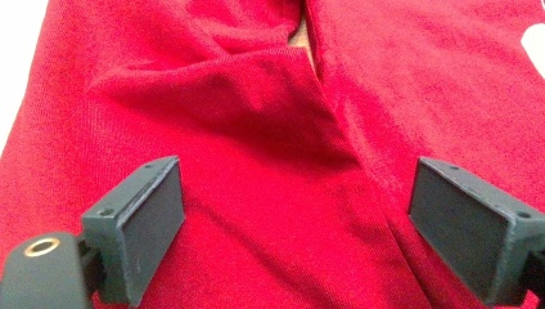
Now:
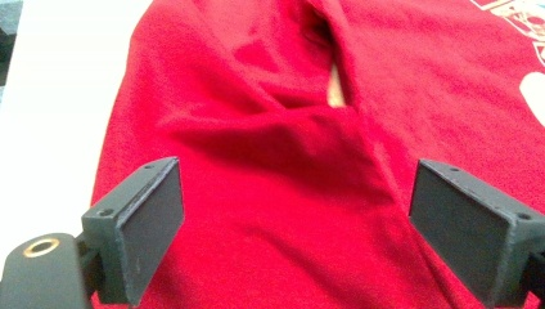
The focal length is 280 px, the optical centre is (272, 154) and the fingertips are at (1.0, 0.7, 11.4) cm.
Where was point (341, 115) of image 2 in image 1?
[291, 57]
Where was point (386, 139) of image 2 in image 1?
[359, 96]
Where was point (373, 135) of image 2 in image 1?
[343, 92]
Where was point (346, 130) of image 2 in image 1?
[297, 77]
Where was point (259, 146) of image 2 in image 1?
[197, 100]
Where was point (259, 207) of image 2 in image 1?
[202, 178]
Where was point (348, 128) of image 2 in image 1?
[301, 74]
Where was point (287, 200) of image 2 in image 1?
[234, 168]
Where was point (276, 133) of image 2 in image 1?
[217, 84]
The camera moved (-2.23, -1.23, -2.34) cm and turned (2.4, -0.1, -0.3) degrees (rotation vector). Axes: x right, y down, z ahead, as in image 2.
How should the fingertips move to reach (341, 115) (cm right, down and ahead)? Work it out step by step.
Match in image 1: (291, 57)
Lens distortion: small
With the camera's turn undone = (291, 57) rotated by (-2.4, 0.1, 0.3) degrees = (292, 70)
Shift in x = 292 - 341 = -49 px
Pixels from centre = 292 - 272 = 20 px
Depth = (focal length × move right - pixels from centre × move ahead) / shift = (280 × (-2.23) - 20 × (-2.34)) / (-49) = (-624.4 - (-46.8)) / (-49) = -577.6 / (-49) = 11.8 cm
Right of the camera = (x - centre x) × depth / focal length = (341 - 272) × 11.8 / 280 = 2.9 cm
Down from the camera = (y - centre y) × depth / focal length = (115 - 154) × 11.8 / 280 = -1.6 cm
From the fingertips = (right, down, depth) - fingertips = (2.9, -1.6, 11.8) - (1.0, 0.7, 11.4) = (1.9, -2.3, 0.4) cm
Is that point where the fingertips would close? no
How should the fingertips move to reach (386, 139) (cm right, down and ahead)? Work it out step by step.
Match in image 1: (359, 96)
Lens distortion: small
With the camera's turn undone = (359, 96) rotated by (-2.4, 0.1, 0.3) degrees = (359, 109)
Shift in y = 109 - 139 = -30 px
Pixels from centre = 109 - 154 = -45 px
Depth = (focal length × move down - pixels from centre × move ahead) / shift = (280 × (-1.23) - (-45) × (-2.34)) / (-30) = (-344.4 - 105.3) / (-30) = -449.7 / (-30) = 15.0 cm
Right of the camera = (x - centre x) × depth / focal length = (386 - 272) × 15.0 / 280 = 6.1 cm
Down from the camera = (y - centre y) × depth / focal length = (139 - 154) × 15.0 / 280 = -0.8 cm
From the fingertips = (right, down, depth) - fingertips = (6.1, -0.8, 15.0) - (1.0, 0.7, 11.4) = (5.1, -1.5, 3.6) cm
Is that point where the fingertips would close? no
